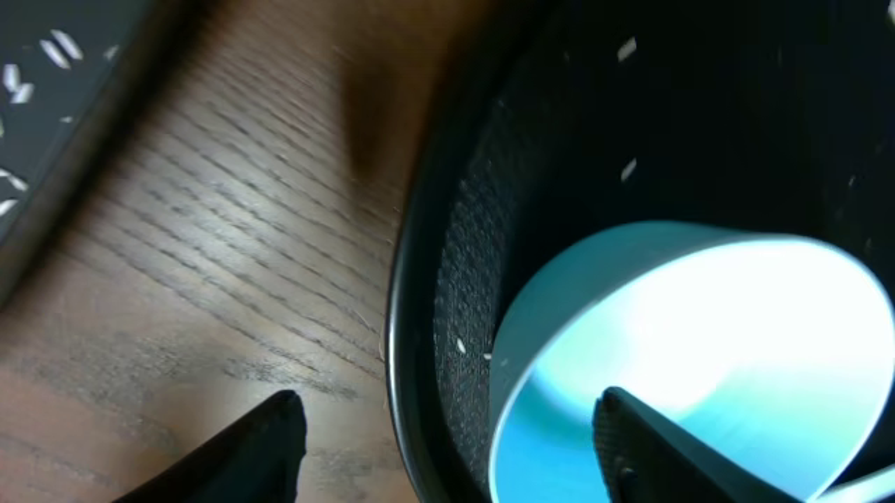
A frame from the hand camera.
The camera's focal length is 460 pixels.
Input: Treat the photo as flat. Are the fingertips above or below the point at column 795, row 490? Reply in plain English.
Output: The fingertips appear above the point at column 795, row 490 in the photo.
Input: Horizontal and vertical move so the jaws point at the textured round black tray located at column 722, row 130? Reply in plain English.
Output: Just 8.6 centimeters right and 4.4 centimeters up.
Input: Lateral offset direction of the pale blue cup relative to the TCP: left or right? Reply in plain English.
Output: right
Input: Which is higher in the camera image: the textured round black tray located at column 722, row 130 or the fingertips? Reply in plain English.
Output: The textured round black tray located at column 722, row 130 is higher in the camera image.
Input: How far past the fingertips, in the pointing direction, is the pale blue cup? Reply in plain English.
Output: Roughly 5.1 centimeters ahead of the tips.
